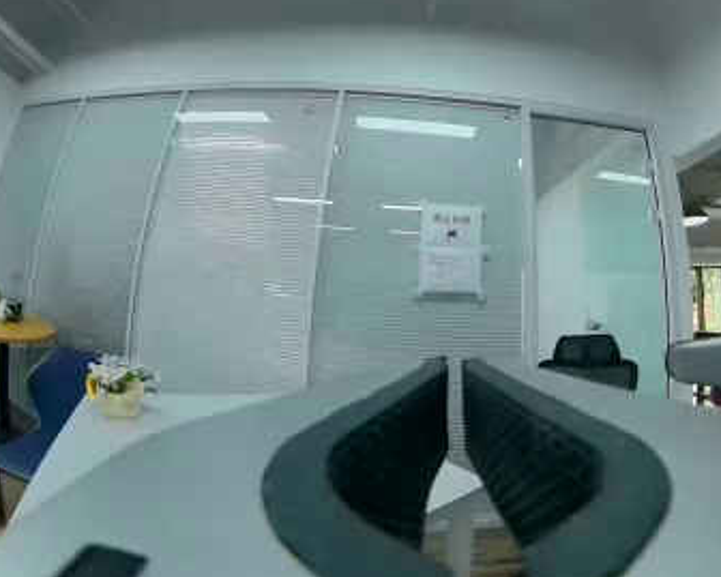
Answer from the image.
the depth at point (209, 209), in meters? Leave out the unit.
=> 1.913
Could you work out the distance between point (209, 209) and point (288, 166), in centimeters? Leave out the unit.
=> 54.5
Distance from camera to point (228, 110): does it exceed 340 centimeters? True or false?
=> False
